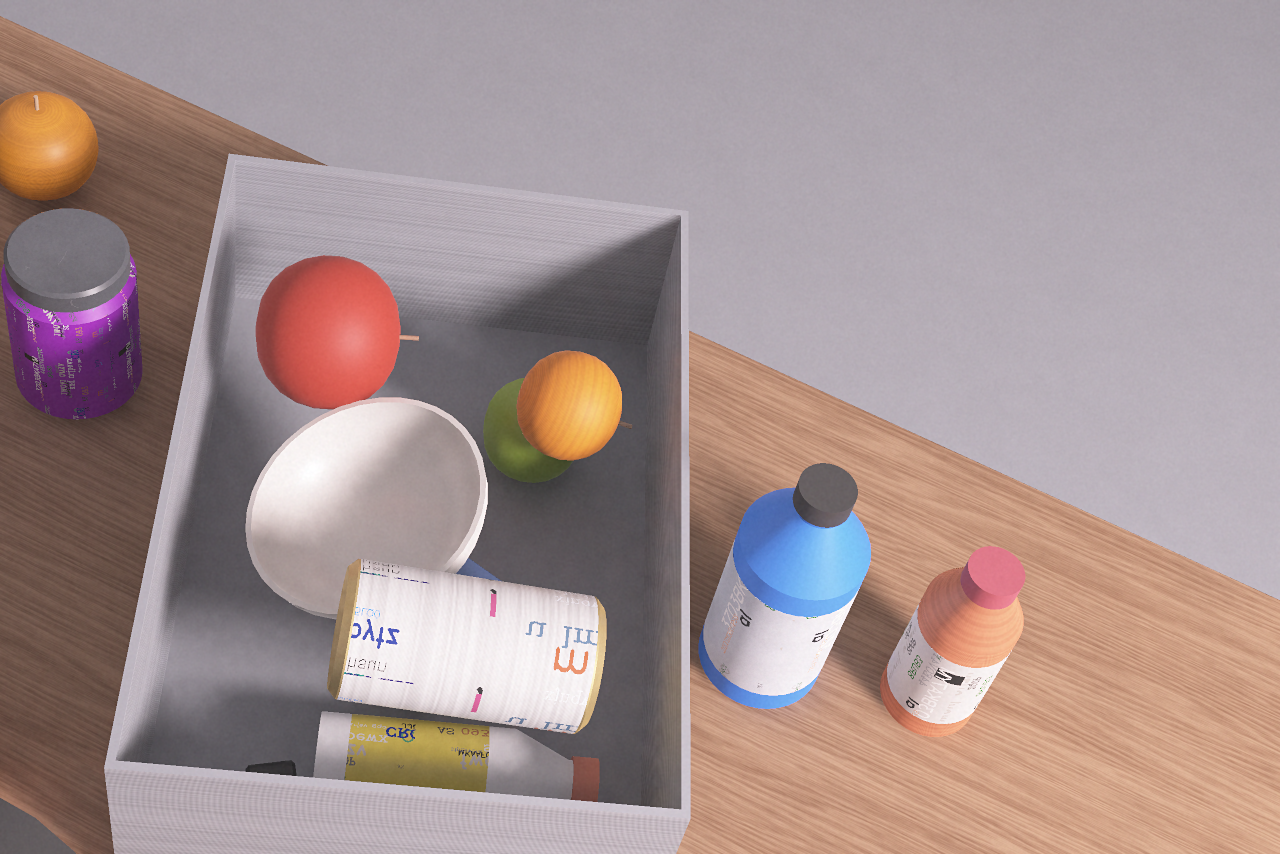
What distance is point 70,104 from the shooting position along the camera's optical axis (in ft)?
3.808

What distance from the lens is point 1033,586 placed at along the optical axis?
1.130m

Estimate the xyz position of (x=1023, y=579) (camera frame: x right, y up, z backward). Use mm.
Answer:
(194, -77, -973)

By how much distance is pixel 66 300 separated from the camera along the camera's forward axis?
3.307ft

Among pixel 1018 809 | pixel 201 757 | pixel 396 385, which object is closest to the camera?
pixel 201 757

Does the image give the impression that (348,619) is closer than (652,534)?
Yes

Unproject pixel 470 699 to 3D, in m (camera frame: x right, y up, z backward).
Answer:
(-0.078, -0.125, -0.883)

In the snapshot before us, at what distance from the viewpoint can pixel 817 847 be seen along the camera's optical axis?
100.5 centimetres

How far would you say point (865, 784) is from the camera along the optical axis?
40.63 inches

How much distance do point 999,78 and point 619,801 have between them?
194.4 cm

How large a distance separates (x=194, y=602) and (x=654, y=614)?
246 mm

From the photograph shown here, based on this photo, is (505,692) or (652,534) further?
(652,534)

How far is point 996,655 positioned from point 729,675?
144mm

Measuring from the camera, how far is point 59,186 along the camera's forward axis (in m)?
1.157

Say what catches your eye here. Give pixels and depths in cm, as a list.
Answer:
- bottle [955, 644]: 98.8 cm

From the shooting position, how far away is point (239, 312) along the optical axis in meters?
1.153

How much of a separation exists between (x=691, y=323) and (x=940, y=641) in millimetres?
1393

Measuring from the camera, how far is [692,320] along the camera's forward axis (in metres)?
2.366
